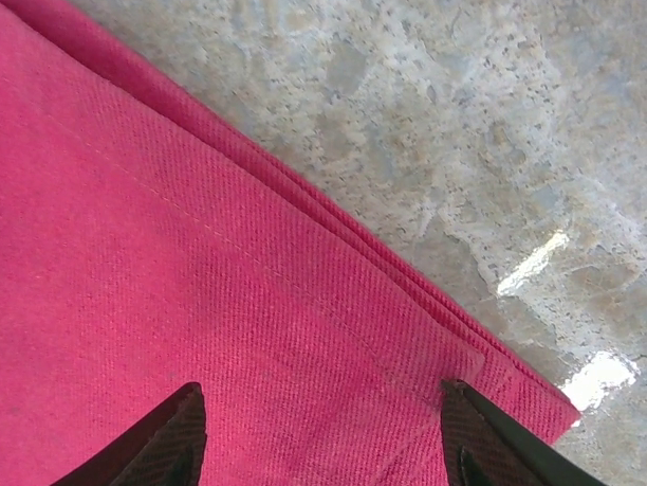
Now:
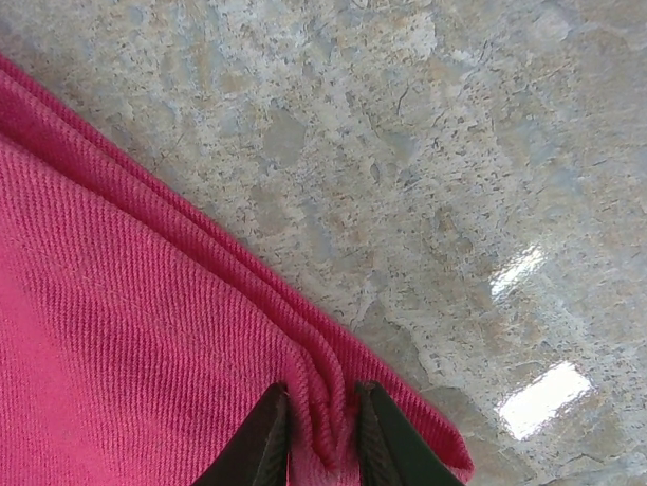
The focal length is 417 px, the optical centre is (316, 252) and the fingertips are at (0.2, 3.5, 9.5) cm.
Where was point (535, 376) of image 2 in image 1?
[591, 280]
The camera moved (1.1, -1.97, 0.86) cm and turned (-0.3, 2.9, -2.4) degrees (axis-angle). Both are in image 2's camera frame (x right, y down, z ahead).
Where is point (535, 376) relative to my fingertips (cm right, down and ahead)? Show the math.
Match in image 1: (591, 280)
Lens distortion: small
With the camera's turn undone = (591, 280) rotated by (0.3, -2.9, 2.4) degrees = (560, 288)
Parallax in y = 288 - 376 = -88 px
Pixels from centre = 288 - 252 = 36 px
Depth = (focal length * move down - pixels from centre * move ahead) / parallax = (417 * (-1.97) - 36 * 0.86) / (-88) = (-821.49 - 30.96) / (-88) = -852.45 / (-88) = 9.7 cm
Right of the camera = (x - centre x) * depth / focal length = (535 - 316) * 9.7 / 417 = 5.1 cm
Down from the camera = (y - centre y) * depth / focal length = (376 - 252) * 9.7 / 417 = 2.9 cm
Offset = (right, down, depth) - fingertips = (5.1, 2.9, 9.7) - (0.2, 3.5, 9.5) = (4.9, -0.6, 0.2) cm
Between the fingers? maybe
